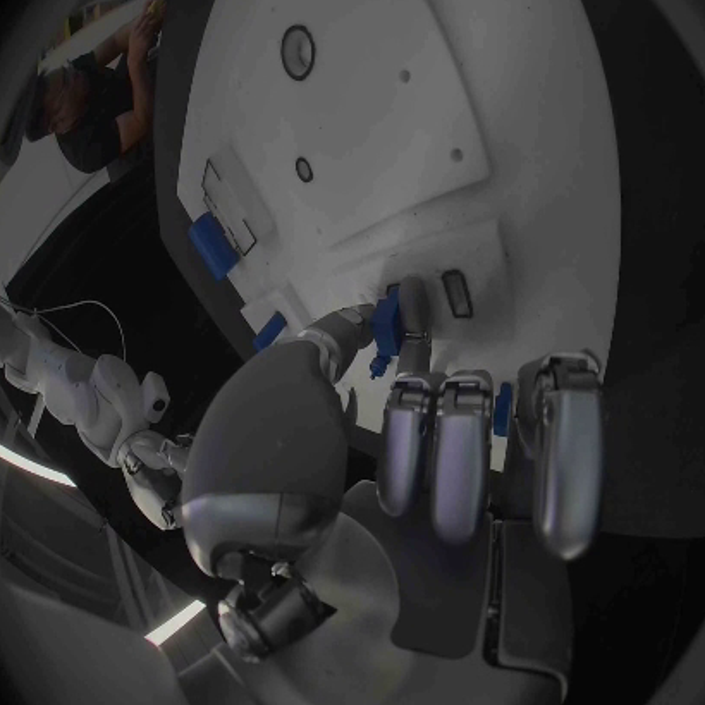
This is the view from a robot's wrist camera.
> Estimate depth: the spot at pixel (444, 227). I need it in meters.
~0.094 m
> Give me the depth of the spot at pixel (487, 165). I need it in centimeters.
~6.1 cm
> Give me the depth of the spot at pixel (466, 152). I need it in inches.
~2.4 in
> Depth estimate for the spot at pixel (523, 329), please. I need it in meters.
~0.097 m
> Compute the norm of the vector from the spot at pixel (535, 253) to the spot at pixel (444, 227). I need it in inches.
~1.6 in
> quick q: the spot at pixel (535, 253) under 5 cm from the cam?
nope
